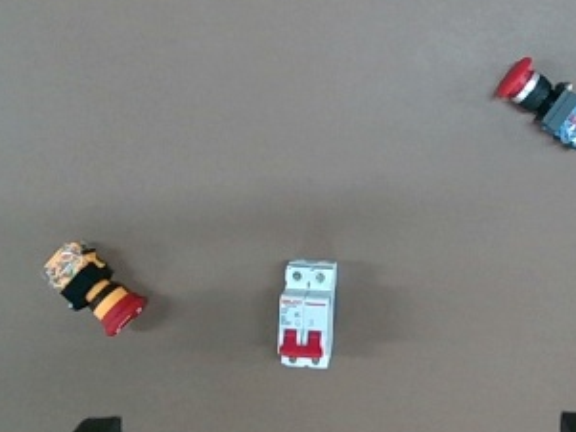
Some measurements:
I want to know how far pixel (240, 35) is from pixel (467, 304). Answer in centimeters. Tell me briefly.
My estimate is 28.3 centimeters.
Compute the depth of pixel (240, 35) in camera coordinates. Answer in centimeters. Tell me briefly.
Approximately 58.9 centimeters.
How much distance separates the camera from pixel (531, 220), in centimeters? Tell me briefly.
The camera is 57.5 centimeters from pixel (531, 220).
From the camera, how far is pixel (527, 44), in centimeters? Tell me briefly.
Somewhere near 55.6 centimeters.
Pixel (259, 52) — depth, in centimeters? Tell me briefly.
It's about 58.9 centimeters away.
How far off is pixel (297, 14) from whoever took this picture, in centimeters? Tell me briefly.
About 58.0 centimeters.
